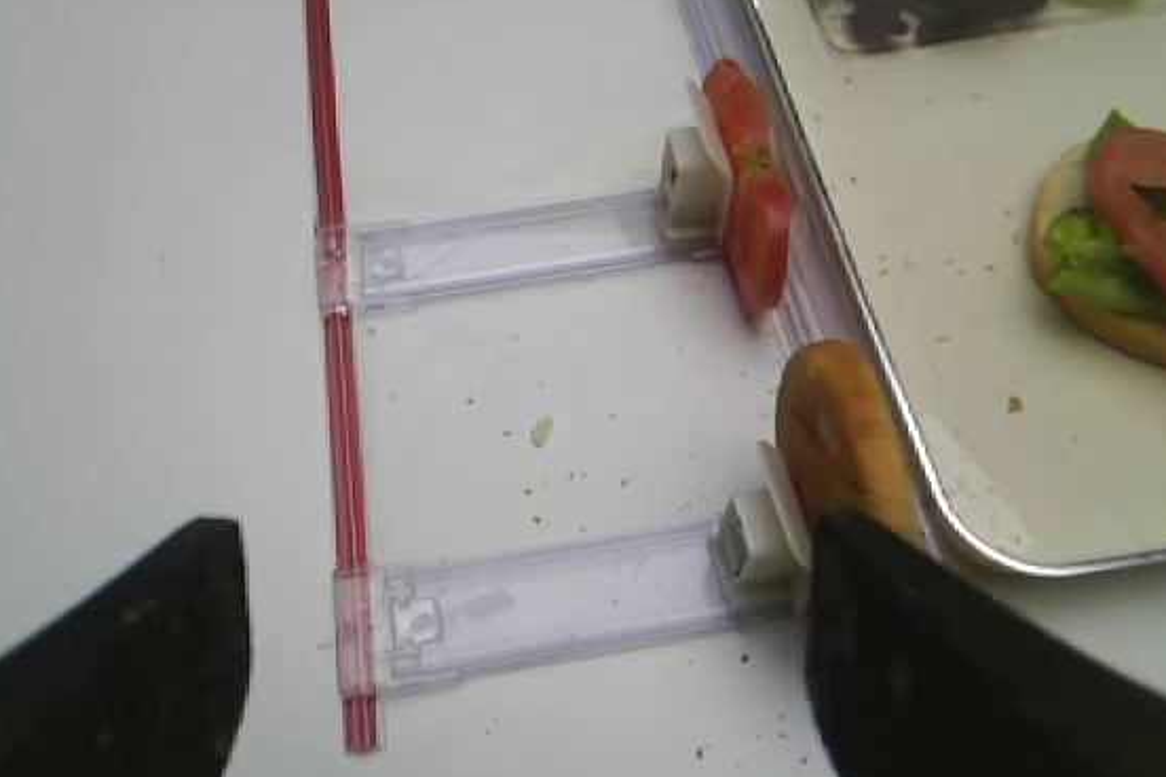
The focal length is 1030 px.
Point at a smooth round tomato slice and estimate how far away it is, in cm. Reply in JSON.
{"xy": [761, 205], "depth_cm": 34.1}
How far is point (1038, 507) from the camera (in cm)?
33.7
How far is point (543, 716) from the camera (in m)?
0.313
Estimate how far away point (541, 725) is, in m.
0.312
